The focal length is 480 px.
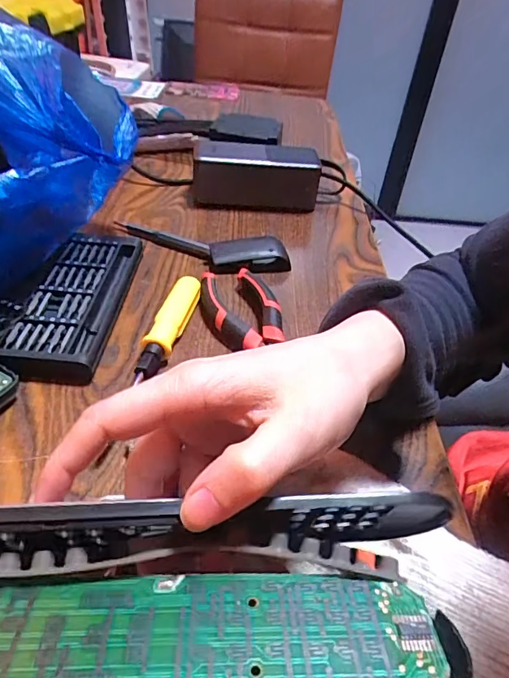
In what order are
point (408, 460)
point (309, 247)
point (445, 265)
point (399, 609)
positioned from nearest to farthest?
1. point (399, 609)
2. point (408, 460)
3. point (445, 265)
4. point (309, 247)

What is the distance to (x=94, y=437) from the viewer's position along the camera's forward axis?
0.17 metres

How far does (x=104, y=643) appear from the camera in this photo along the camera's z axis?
136 millimetres

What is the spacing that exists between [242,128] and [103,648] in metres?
0.50

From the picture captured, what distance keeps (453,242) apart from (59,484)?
1981 mm

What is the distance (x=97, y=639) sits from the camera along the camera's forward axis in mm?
137

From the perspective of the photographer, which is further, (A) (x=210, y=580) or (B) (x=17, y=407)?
(B) (x=17, y=407)

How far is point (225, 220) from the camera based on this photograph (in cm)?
47.7

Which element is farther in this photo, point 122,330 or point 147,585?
point 122,330

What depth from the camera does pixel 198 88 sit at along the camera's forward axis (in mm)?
729

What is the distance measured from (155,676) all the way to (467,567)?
155mm

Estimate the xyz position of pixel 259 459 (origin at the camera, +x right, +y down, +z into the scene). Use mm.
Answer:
(2, 38, 152)

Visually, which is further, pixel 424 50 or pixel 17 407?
pixel 424 50

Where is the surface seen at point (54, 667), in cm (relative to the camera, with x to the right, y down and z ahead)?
(-5.4, 8.9, 13.0)

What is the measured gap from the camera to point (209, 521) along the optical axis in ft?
0.49

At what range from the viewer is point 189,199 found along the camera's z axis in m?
0.49

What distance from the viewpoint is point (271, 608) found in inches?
5.86

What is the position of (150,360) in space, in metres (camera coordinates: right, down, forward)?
(-0.066, 0.014, 0.302)

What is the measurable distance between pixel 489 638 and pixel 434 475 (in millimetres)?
89

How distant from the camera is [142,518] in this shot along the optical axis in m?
0.15

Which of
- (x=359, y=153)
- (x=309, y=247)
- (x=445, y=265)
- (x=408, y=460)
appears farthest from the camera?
(x=359, y=153)

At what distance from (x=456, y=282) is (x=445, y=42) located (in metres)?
1.54

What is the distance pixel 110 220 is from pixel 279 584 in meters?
0.38
